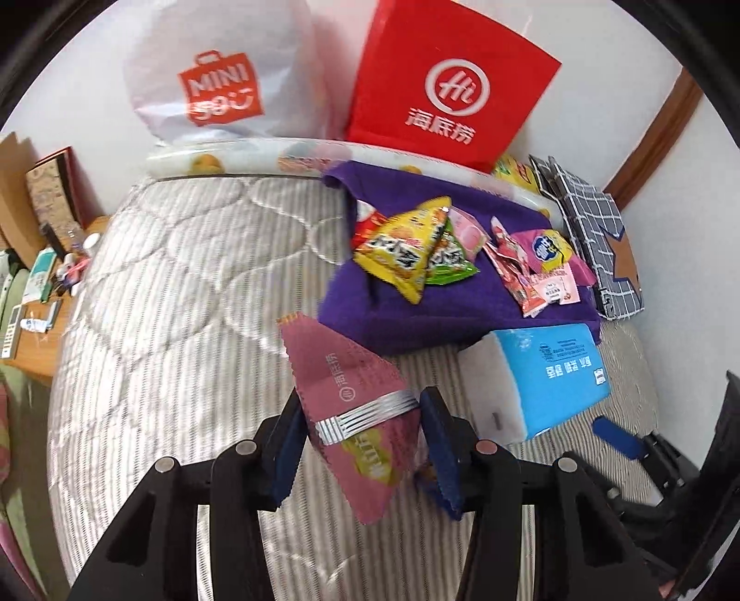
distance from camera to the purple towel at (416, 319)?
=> Around 205 mm.
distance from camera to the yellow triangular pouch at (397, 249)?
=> Around 212 mm.
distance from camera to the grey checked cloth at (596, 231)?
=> Around 403 mm.
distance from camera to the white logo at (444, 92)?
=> Around 260 mm.
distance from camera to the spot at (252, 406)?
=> Around 182 mm.
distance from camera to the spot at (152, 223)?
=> Around 230 mm.
